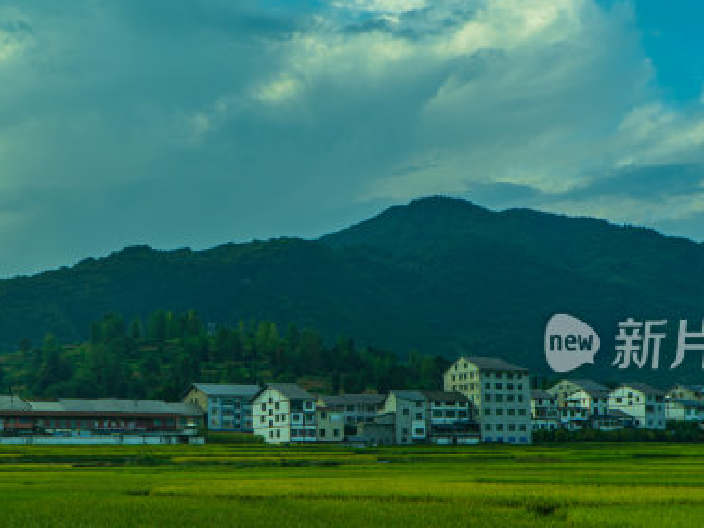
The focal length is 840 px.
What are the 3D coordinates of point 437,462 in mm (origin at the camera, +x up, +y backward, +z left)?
(-13116, -55956, -5466)

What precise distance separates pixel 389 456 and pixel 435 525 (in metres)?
44.2

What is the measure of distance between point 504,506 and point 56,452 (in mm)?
45113

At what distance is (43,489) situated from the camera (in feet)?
101

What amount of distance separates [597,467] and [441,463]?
9.91 metres

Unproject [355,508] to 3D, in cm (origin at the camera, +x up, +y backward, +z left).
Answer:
(-734, -2496, -9)

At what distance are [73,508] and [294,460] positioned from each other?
3508cm

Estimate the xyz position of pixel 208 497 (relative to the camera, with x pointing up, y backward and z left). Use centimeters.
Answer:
(-823, -2864, 501)

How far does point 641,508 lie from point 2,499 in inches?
785

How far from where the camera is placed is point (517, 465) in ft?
164

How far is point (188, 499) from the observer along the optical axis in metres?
27.8

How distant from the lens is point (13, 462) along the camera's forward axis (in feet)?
166

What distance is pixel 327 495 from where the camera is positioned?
95.8ft

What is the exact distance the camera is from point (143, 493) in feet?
99.1

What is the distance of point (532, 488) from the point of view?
31.8 m

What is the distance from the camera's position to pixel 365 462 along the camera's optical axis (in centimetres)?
5642

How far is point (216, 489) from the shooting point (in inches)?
1229
